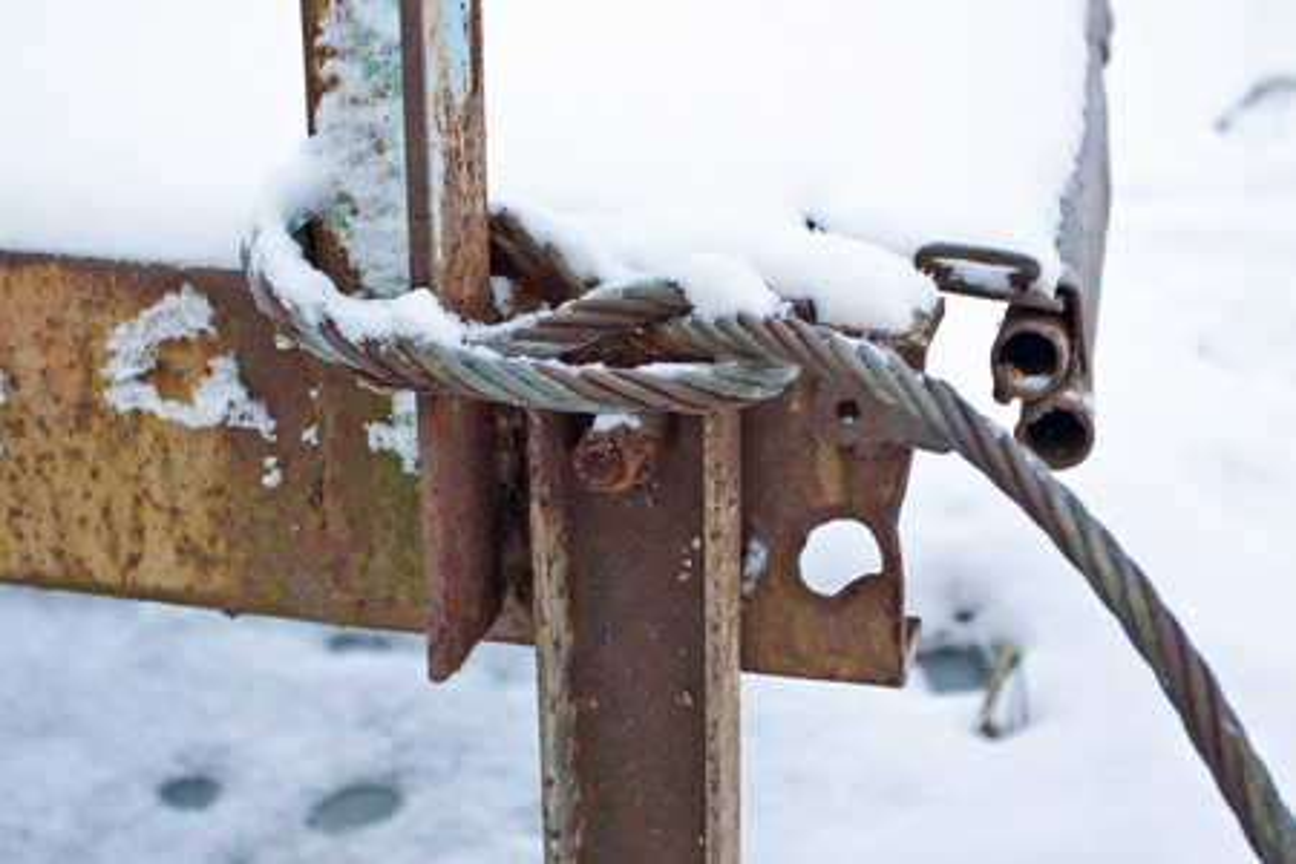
the round hole in metal plate @ (839,557) width across (inches)	1.2
deeper of the rusted bolt and the round hole in metal plate @ (839,557)	round hole in metal plate
d(the round hole in metal plate @ (839,557), the rusted bolt @ (617,453)) (inches)	10.8
